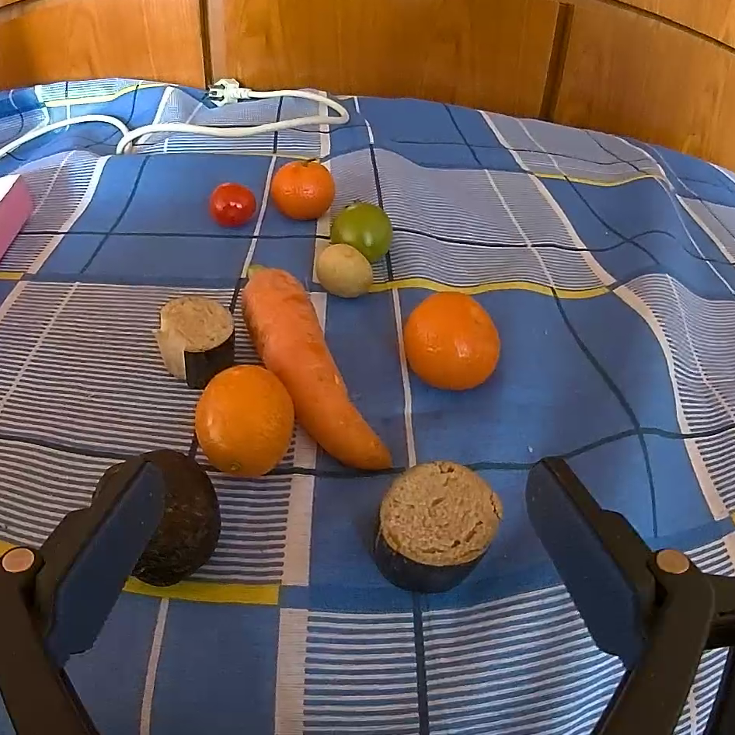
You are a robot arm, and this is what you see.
Toward which side of the frame must the red tomato at (x=231, y=203) be moved to get to the pale yellow fruit at (x=343, y=268)? Choose left or right.
(A) right (B) left

(A)

If the gripper picked up the carrot, would it bring it closer to the camera or farther from the camera to place it at the red tomato at (x=231, y=203)?
(A) closer (B) farther

(B)

quick one: in the image, would the carrot go down or up to get to the green fruit at (x=362, y=230)?
(A) up (B) down

(A)

Could you check if the red tomato at (x=231, y=203) is to the left or right of the green fruit at (x=362, y=230) in this image?
(A) left (B) right

(A)

what's the camera-frame offset from the carrot at (x=308, y=363) to the pale yellow fruit at (x=343, y=268) (left/right, up/down, forward/back)?
(A) 0.5 inches right, 1.6 inches up and 2.2 inches forward (B) 0.5 inches right, 1.6 inches down and 2.2 inches forward

(A)

Is the pale yellow fruit at (x=343, y=268) too broad to fit between fingers with a 0.46 inches opening?
(A) No (B) Yes

(B)

Which way in the image, up or down, should the robot move the carrot to put it at the red tomato at (x=231, y=203)?
(A) down (B) up

(B)

